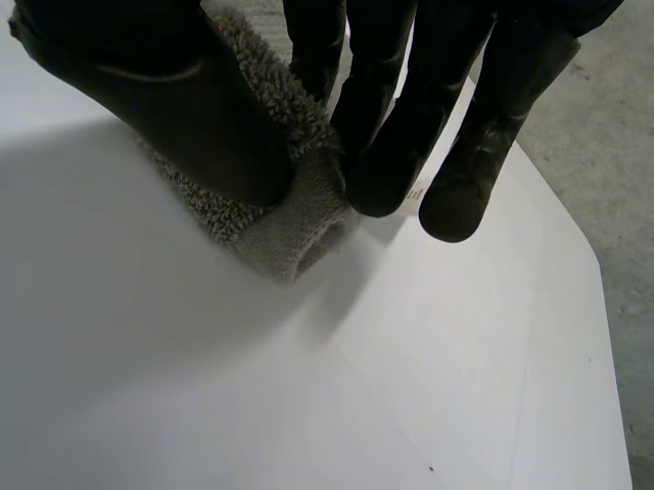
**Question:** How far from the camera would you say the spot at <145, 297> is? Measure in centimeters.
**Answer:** 10.9

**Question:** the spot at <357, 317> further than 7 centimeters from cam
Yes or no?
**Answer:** Yes

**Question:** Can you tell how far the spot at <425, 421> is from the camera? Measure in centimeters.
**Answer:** 15.8

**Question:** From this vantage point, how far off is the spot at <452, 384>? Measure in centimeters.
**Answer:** 18.1

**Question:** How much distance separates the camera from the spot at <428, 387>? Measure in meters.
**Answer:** 0.169

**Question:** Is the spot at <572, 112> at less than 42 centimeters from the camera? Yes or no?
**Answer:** No

